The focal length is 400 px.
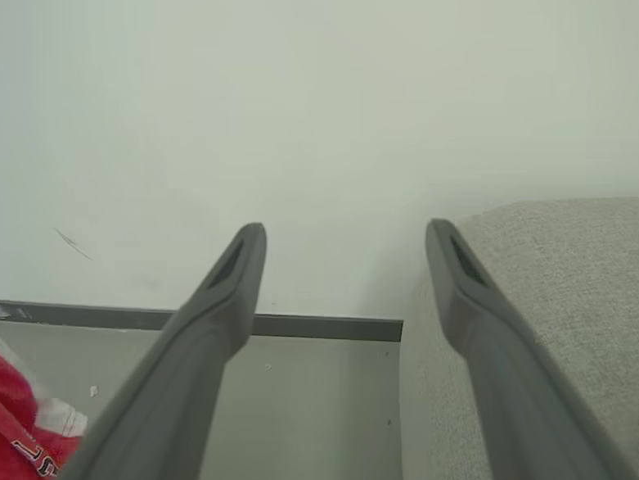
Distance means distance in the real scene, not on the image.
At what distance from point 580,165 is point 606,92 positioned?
0.243 ft

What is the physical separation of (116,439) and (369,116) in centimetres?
36.5

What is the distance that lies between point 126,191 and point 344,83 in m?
0.288

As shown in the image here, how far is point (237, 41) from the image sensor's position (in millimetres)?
353

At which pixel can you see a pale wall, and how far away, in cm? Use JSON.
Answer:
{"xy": [325, 90], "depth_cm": 37.2}

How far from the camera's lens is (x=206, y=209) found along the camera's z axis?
1.580 ft

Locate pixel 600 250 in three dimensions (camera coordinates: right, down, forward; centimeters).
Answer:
(17.1, 0.6, 24.1)

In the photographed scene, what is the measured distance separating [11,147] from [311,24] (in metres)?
0.374

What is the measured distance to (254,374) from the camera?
57.3 centimetres

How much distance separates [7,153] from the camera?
46.2cm

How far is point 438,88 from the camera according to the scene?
359mm

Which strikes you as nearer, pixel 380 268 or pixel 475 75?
pixel 475 75

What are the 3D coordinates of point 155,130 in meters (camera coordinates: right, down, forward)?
(-0.172, -0.115, 0.421)

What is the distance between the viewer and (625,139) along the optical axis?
1.205 feet

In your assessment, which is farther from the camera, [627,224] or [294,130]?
[294,130]

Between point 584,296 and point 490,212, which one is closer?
point 584,296

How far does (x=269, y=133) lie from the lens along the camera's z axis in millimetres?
408

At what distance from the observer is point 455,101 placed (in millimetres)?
365
